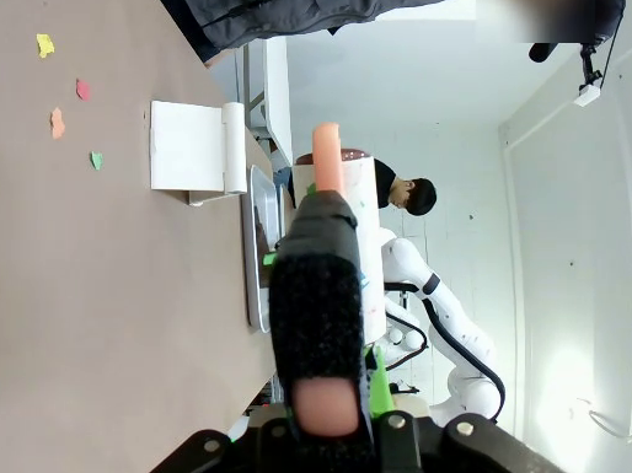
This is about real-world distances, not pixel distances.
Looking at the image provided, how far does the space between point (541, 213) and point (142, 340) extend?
3730mm

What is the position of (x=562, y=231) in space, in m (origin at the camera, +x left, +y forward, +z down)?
(-1.939, 3.136, -0.060)

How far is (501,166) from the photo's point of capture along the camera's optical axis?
4.238 m

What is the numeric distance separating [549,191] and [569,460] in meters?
2.174

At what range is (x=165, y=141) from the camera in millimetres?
467

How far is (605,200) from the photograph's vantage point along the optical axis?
2.515 metres

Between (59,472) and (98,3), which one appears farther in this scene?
(98,3)

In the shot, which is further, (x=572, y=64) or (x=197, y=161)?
(x=572, y=64)

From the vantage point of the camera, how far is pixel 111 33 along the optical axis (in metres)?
0.361

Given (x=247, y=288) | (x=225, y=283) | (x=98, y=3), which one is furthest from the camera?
(x=247, y=288)

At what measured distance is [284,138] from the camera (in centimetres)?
182.7

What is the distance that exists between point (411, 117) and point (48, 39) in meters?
4.158

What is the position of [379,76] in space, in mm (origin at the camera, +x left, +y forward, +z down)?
(-523, 3499, -1326)

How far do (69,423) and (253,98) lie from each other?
1.528 metres

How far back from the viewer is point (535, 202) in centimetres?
358.3

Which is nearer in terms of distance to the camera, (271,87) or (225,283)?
(225,283)

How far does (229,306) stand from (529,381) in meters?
3.795

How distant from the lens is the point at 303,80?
143.91 inches

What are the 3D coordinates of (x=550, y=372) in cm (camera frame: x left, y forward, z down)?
(-196.8, 324.5, 111.6)

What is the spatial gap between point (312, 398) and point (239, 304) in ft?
2.448

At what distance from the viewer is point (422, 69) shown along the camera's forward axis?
131.76 inches

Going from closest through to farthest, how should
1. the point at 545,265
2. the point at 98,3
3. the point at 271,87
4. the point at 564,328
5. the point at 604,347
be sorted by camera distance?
the point at 98,3, the point at 271,87, the point at 604,347, the point at 564,328, the point at 545,265

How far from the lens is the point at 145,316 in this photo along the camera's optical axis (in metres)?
0.423
